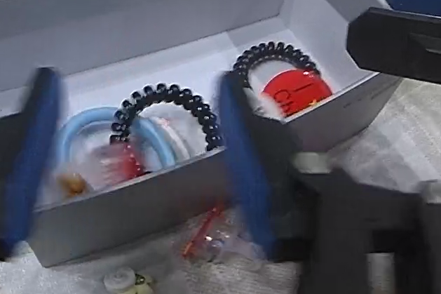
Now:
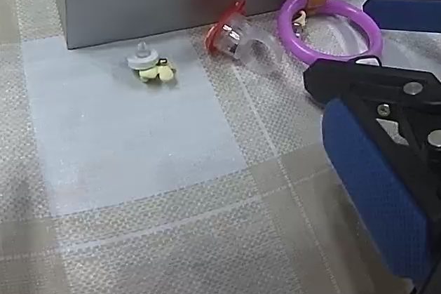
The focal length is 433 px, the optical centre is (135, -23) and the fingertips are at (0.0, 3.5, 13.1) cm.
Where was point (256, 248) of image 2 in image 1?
out of view
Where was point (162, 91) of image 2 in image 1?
out of view
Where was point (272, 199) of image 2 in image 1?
out of view
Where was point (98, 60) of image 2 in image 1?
[76, 277]
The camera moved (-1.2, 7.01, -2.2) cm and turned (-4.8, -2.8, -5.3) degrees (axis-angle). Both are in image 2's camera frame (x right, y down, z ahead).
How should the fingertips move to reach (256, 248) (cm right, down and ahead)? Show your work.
In image 1: out of view, so can't triangulate
Estimated depth ≈ 11.9 cm
Right of the camera ≈ 4.0 cm
Down from the camera ≈ 8.9 cm
From the fingertips = (right, down, depth) − fingertips = (4.0, 8.9, 11.9) − (0.0, 3.5, 13.1) = (4.0, 5.4, -1.2) cm
Between the fingers? no
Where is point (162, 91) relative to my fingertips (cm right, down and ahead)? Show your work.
In image 1: out of view, so can't triangulate
Estimated depth ≈ 16.4 cm
Right of the camera = (x − centre x) × depth ÷ focal length = (162 − 135) × 16.4 ÷ 433 = 1.0 cm
Down from the camera = (y − centre y) × depth ÷ focal length = (91 − (-23)) × 16.4 ÷ 433 = 4.3 cm
From the fingertips = (right, down, depth) − fingertips = (1.0, 4.3, 16.4) − (0.0, 3.5, 13.1) = (1.0, 0.8, 3.3) cm
Between the fingers? no
